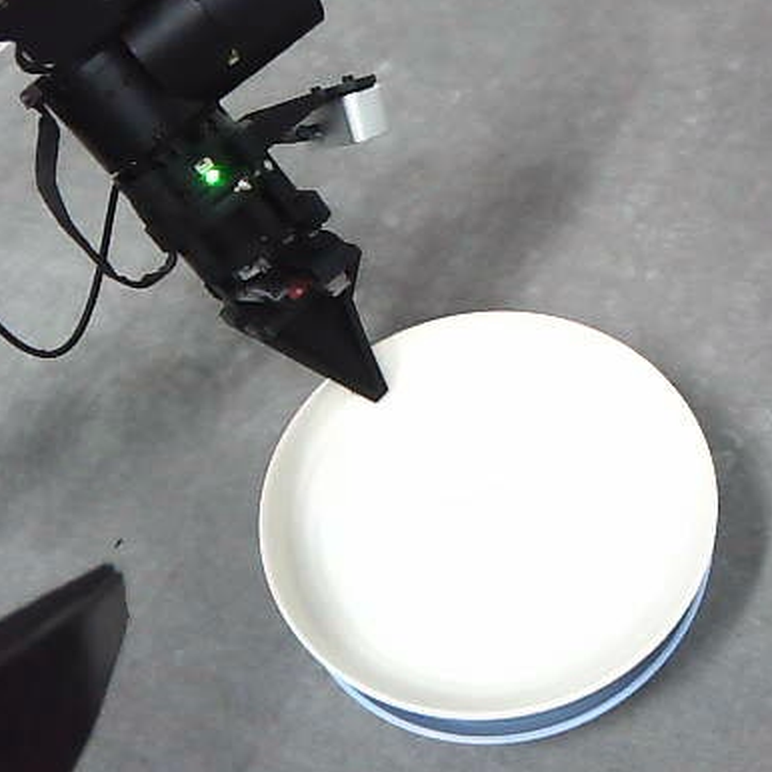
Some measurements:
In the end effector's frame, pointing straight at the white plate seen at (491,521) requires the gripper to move down.
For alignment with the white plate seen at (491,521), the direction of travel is right.
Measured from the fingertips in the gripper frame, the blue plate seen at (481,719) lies 0.9 cm to the right, 18.5 cm down and 18.1 cm forward.
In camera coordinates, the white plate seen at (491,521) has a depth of 42.8 cm.
